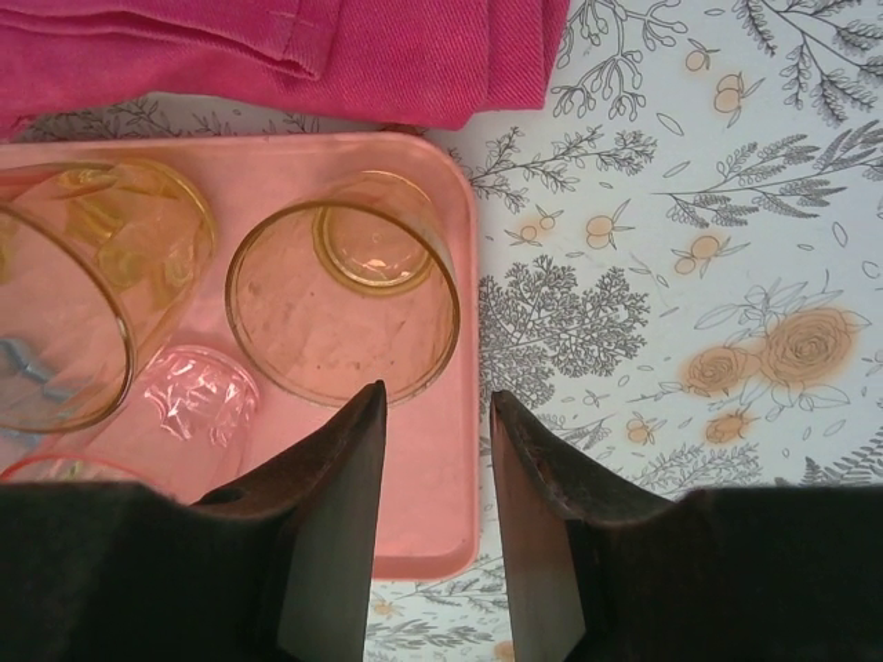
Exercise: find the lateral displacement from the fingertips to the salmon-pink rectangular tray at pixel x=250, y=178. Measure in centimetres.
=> left: 8.0
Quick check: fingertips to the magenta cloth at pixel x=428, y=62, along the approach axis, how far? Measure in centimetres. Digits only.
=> 10.7
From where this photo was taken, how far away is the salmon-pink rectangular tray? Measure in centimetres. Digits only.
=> 22.6
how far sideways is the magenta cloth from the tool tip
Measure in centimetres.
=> left: 0.4
